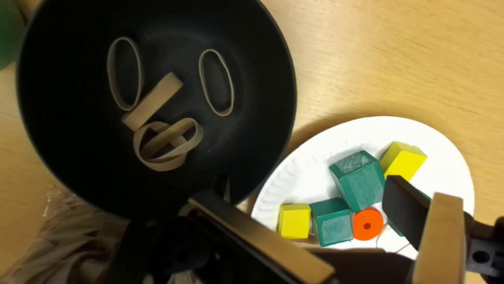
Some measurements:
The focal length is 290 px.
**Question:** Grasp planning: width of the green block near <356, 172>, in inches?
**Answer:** Roughly 1.6 in.

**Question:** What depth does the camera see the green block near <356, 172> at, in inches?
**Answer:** It's 9.8 in away.

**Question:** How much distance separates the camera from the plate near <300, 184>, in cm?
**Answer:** Depth: 27.2 cm.

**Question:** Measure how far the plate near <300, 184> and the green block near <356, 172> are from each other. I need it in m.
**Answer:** Looks like 0.052 m.

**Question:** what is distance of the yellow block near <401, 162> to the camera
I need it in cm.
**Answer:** Somewhere near 25.7 cm.

